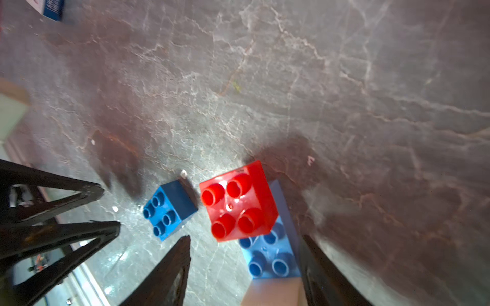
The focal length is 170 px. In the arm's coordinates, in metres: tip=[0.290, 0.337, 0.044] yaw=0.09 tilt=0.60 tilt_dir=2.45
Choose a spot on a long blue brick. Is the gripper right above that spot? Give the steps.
Long blue brick: pixel (270, 254)
Going straight down, the gripper lands at: (250, 238)
Gap right in the image ≈ 0.012 m
Gap up in the image ≈ -0.007 m
Image right, in the arm's axes = (cos(yaw), sin(yaw)) = (cos(0.09), sin(0.09)) = (0.996, 0.090)
Image up, in the arm's axes = (-sin(yaw), cos(yaw)) = (-0.090, 0.996)
Move = gap right * image right + gap up * image up = 0.012 * (0.996, 0.090) + (-0.007) * (-0.090, 0.996) = (0.013, -0.006) m
New position = tip + move = (0.290, 0.337) + (0.013, -0.006) = (0.303, 0.331) m
Distance to move = sqrt(0.013^2 + (-0.006)^2) = 0.014 m
Lined up (within 0.02 m)? 0.014 < 0.02, so yes
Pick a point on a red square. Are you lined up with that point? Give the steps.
Red square: pixel (238, 201)
Going straight down, the gripper lands at: (250, 238)
Gap right in the image ≈ -0.001 m
Gap up in the image ≈ 0.025 m
Image right, in the arm's axes = (cos(yaw), sin(yaw)) = (cos(0.09), sin(0.09)) = (0.996, 0.090)
Image up, in the arm's axes = (-sin(yaw), cos(yaw)) = (-0.090, 0.996)
Move = gap right * image right + gap up * image up = -0.001 * (0.996, 0.090) + 0.025 * (-0.090, 0.996) = (-0.003, 0.025) m
New position = tip + move = (0.290, 0.337) + (-0.003, 0.025) = (0.287, 0.362) m
Distance to move = sqrt((-0.003)^2 + 0.025^2) = 0.025 m
Lined up (within 0.02 m)? 0.025 >= 0.02, so no
